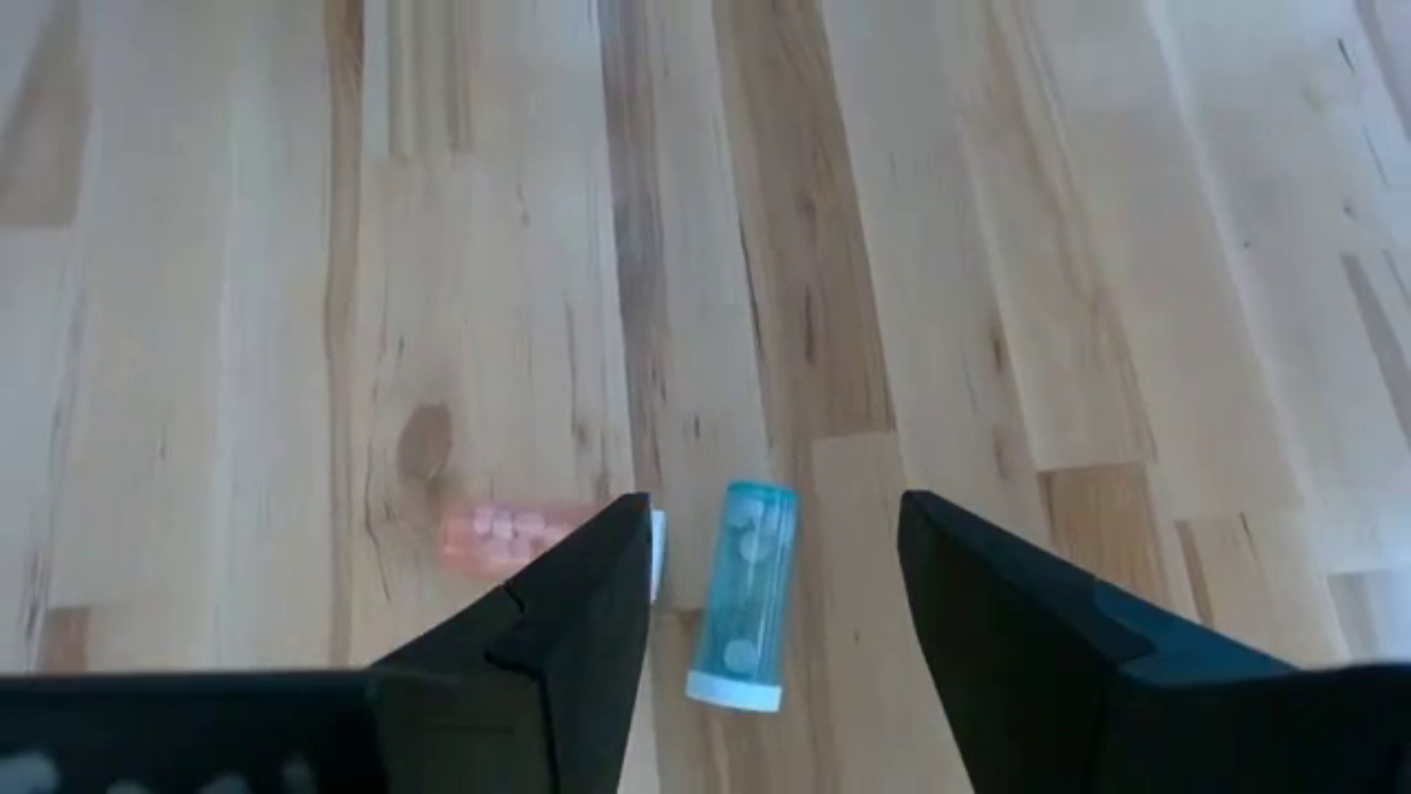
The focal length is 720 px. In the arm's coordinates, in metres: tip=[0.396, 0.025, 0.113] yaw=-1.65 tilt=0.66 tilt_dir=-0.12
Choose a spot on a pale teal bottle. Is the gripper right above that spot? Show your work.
Pale teal bottle: at (737, 669)
Where the gripper would land: (745, 564)
Error right in the picture ≈ -0.003 m
Error up in the picture ≈ -0.029 m
Picture right, in the arm's axes = (cos(yaw), sin(yaw)) = (cos(-1.65), sin(-1.65)) = (-0.079, -0.997)
Picture up, in the arm's axes = (-sin(yaw), cos(yaw)) = (0.997, -0.079)
Move = error right * picture right + error up * picture up = -0.003 * (-0.079, -0.997) + (-0.029) * (0.997, -0.079) = (-0.029, 0.005) m
Target = tip + move = (0.396, 0.025) + (-0.029, 0.005) = (0.367, 0.030) m
Length of the move = sqrt((-0.029)^2 + 0.005^2) = 0.029 m
Lined up (within 0.02 m)? 0.029 >= 0.02, so no
